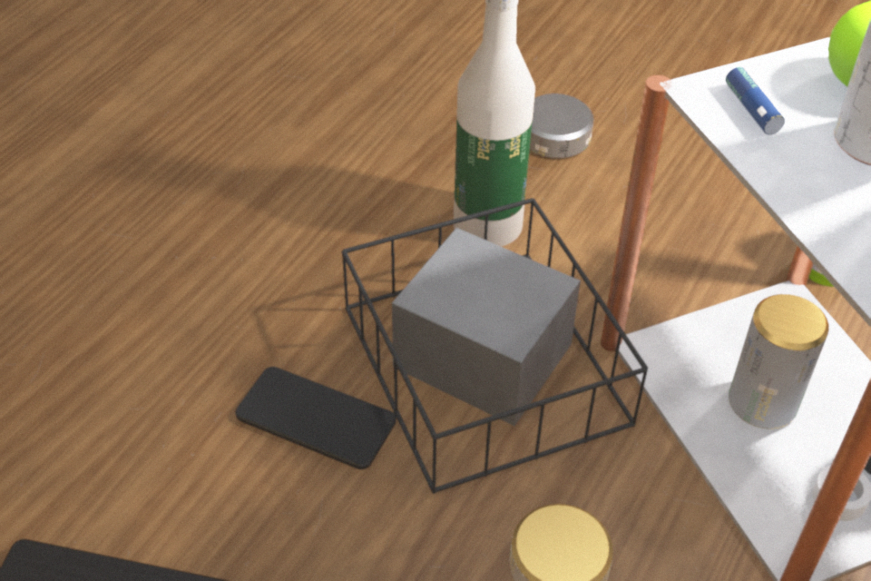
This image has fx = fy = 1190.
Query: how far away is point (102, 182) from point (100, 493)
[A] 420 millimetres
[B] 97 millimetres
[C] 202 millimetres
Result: A
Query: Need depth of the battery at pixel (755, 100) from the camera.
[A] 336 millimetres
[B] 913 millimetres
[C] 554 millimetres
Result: B
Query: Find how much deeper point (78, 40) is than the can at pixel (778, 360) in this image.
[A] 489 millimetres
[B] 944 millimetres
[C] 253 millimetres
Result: A
